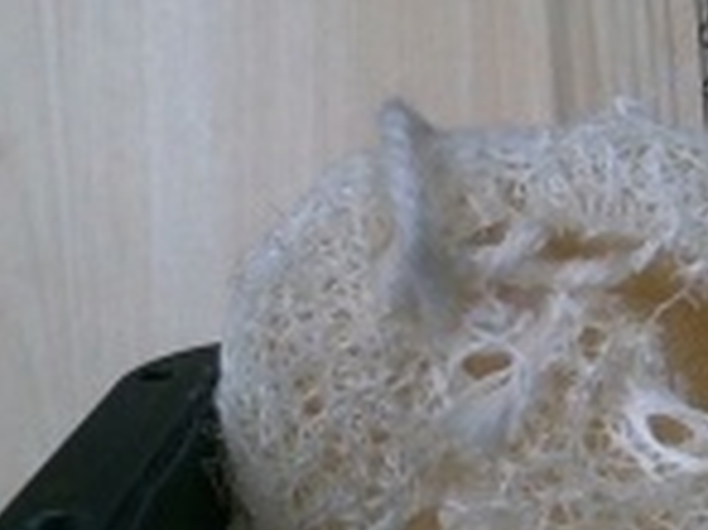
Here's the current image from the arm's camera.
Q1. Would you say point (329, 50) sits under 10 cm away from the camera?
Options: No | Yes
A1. No

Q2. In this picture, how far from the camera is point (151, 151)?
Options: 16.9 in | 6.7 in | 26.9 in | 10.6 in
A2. 10.6 in

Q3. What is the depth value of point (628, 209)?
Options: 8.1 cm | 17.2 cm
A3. 8.1 cm

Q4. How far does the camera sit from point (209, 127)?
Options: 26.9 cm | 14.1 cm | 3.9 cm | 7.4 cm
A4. 26.9 cm

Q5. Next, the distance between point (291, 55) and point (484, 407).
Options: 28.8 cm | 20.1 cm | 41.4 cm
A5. 20.1 cm

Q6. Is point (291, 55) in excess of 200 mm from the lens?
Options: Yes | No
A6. Yes

